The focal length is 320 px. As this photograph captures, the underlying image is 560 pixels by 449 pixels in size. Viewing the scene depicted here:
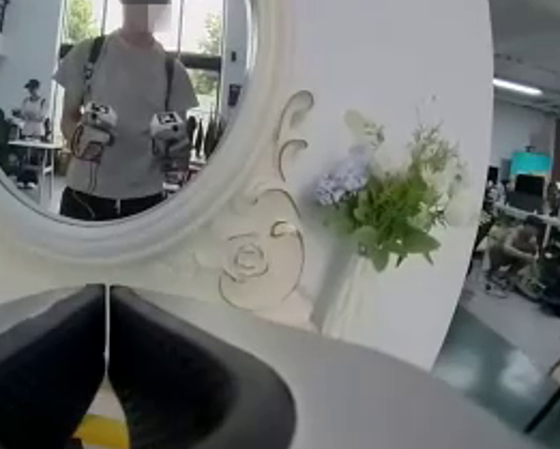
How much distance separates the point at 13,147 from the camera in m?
0.35

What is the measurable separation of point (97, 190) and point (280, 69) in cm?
30.2

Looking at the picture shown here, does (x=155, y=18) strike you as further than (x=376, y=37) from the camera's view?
No

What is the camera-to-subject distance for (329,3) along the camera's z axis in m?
0.41

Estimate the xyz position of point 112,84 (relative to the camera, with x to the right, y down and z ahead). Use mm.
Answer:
(-219, -190, 379)

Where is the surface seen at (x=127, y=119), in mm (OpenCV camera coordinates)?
(-201, -141, 399)

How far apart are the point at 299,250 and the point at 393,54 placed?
1.007 feet

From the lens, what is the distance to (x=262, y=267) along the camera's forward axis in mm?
463

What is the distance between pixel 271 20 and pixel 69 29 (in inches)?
11.43

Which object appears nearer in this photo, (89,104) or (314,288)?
(89,104)

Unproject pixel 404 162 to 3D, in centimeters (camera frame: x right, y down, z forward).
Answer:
(13.9, -6.2, 38.7)

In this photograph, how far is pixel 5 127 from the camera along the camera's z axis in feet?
1.11

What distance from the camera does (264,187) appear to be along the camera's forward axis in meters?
0.44

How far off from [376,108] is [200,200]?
0.28 metres

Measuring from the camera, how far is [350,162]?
1.411ft

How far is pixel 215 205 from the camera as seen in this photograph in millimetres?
422

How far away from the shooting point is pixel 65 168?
38.9 cm

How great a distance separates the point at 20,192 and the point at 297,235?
40.6 cm

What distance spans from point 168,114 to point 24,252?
11.61 inches

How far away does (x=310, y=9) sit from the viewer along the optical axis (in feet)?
1.32
